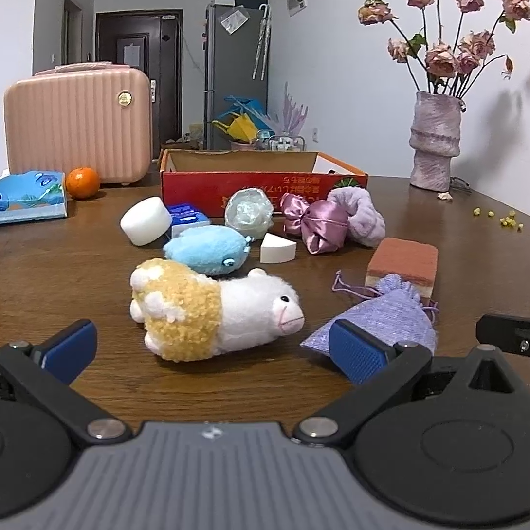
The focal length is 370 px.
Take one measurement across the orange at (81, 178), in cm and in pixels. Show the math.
Real size ≈ 5.9 cm
Edge pixels: (80, 167), (85, 199)
Apparent size = √((85 - 80)² + (199 - 167)²) = 32 px
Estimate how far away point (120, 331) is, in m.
0.285
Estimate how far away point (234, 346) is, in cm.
24.5
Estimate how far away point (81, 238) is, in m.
0.467
